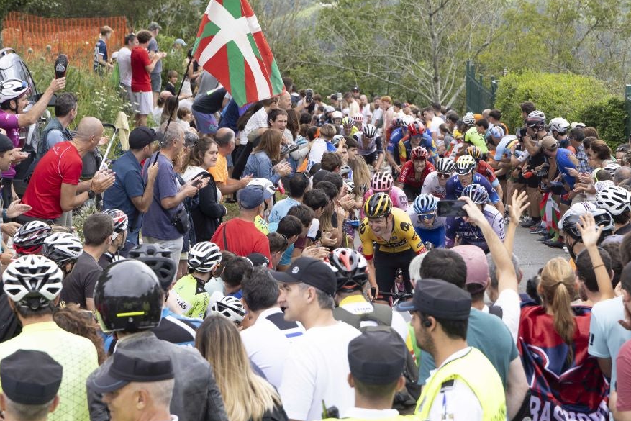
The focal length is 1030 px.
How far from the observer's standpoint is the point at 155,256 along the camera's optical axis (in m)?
6.70

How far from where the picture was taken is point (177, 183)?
10500mm

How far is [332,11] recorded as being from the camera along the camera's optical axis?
49.7 m

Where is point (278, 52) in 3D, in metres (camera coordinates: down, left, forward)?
(-6.58, 1.54, 43.46)

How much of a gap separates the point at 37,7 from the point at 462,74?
57.3 feet

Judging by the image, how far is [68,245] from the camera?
7255 millimetres

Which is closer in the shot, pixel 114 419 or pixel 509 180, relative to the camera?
pixel 114 419

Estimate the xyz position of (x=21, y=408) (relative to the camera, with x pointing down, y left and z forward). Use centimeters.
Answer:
(72, 108, 381)

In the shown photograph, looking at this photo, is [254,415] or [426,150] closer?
[254,415]

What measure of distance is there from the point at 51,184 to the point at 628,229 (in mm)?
5344

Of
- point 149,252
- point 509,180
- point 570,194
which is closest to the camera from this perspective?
point 149,252

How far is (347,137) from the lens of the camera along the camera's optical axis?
63.0 ft

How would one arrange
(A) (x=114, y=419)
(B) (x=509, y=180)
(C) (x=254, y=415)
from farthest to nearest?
1. (B) (x=509, y=180)
2. (C) (x=254, y=415)
3. (A) (x=114, y=419)

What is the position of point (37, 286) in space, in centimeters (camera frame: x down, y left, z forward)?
(38, 139, 525)

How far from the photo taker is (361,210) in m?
13.1

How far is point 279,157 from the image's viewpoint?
44.0ft

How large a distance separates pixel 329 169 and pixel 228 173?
1327 mm

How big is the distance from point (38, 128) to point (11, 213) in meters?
5.10

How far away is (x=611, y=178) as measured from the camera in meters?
12.7

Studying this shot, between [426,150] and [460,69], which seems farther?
[460,69]

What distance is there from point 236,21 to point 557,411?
654 centimetres

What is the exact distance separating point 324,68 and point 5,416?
43980 millimetres

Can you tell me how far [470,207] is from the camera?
6784 millimetres
